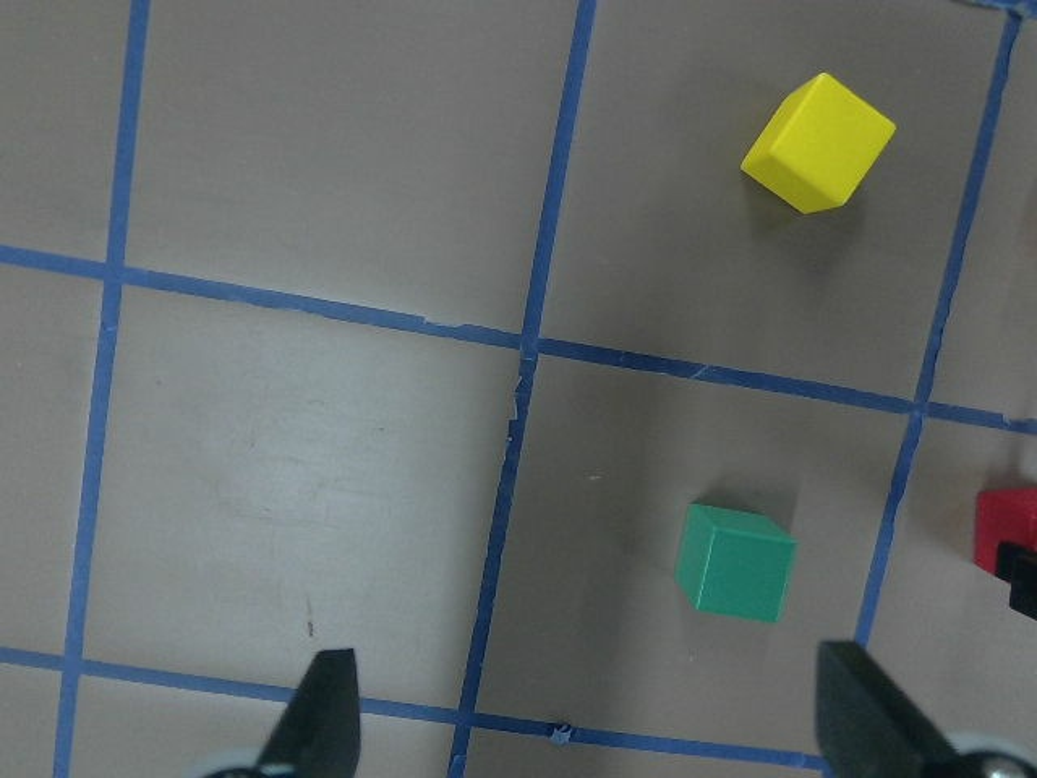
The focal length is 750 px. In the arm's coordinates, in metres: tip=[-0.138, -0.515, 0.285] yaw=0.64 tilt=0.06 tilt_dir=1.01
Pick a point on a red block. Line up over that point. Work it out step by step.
Red block: at (1007, 511)
Where the gripper would land: (517, 443)
Gap right in the image ≈ 0.290 m
Gap up in the image ≈ -0.046 m
Image right, in the arm's axes = (cos(yaw), sin(yaw)) = (cos(0.64), sin(0.64)) = (0.802, 0.597)
Image up, in the arm's axes = (-sin(yaw), cos(yaw)) = (-0.597, 0.802)
Move = gap right × image right + gap up × image up = 0.290 × (0.802, 0.597) + (-0.046) × (-0.597, 0.802) = (0.260, 0.136) m
Target = tip + move = (-0.138, -0.515) + (0.260, 0.136) = (0.122, -0.379) m
Length of the move = √(0.260² + 0.136²) = 0.293 m
Already lined up (within 0.02 m)? 0.293 ≥ 0.02, so no
